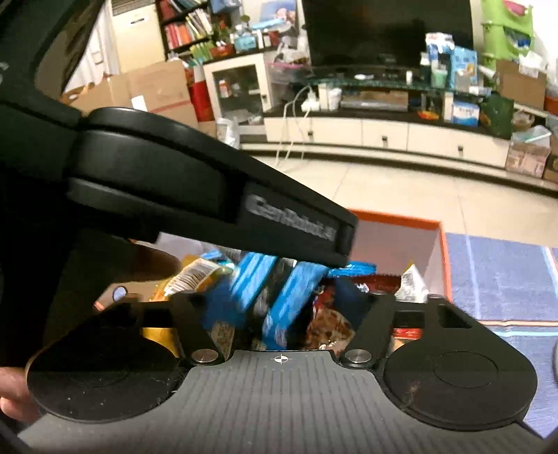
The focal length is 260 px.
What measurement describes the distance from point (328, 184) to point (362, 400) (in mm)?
1224

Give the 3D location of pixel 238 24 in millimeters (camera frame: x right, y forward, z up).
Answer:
(-345, 1519, 1440)

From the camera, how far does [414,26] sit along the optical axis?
3.239ft

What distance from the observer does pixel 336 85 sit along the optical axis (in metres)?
1.253

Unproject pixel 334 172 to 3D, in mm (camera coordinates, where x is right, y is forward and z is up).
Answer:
(259, 1319, 239)

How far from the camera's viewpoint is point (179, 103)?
1391mm

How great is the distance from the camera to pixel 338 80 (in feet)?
4.033

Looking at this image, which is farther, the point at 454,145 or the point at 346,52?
the point at 346,52

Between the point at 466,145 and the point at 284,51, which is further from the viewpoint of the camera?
the point at 284,51

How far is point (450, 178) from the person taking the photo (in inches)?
44.51

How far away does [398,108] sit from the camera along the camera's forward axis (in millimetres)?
1136

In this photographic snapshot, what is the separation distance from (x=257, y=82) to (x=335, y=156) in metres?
0.666

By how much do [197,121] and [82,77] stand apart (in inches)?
47.22

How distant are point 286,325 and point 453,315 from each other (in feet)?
0.292

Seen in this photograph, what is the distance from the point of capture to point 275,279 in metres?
0.149

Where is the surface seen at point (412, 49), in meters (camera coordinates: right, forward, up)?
(0.701, 1.077, 0.928)

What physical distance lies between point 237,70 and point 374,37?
2.823 feet

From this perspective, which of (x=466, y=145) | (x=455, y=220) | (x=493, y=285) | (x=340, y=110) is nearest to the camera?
(x=493, y=285)

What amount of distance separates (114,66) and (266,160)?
1658mm

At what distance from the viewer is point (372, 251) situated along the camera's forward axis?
225 mm

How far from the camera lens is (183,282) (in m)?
0.195

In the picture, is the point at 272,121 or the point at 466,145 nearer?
the point at 466,145

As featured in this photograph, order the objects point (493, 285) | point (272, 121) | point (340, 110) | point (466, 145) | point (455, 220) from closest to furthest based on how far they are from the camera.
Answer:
point (493, 285), point (455, 220), point (466, 145), point (340, 110), point (272, 121)
